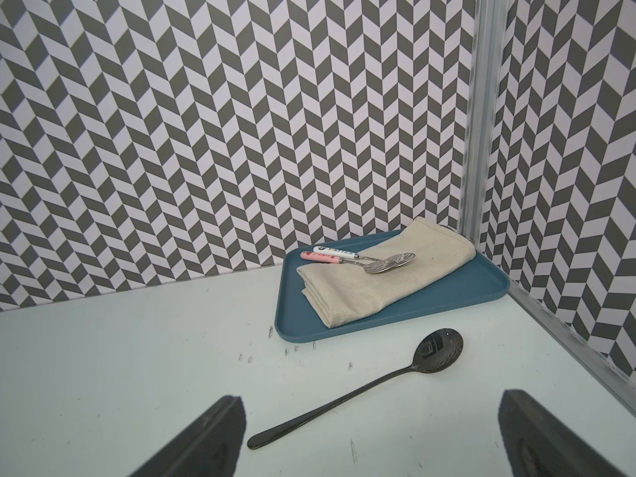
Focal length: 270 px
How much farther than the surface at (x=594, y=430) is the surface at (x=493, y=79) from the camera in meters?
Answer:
Approximately 0.217 metres
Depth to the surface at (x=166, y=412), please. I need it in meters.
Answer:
Approximately 0.265 metres
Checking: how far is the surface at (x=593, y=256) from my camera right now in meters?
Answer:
Approximately 0.274 metres
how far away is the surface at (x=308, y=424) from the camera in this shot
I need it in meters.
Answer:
Approximately 0.230 metres
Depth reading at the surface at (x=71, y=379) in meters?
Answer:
Approximately 0.323 metres
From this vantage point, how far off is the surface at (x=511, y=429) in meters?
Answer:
Approximately 0.073 metres
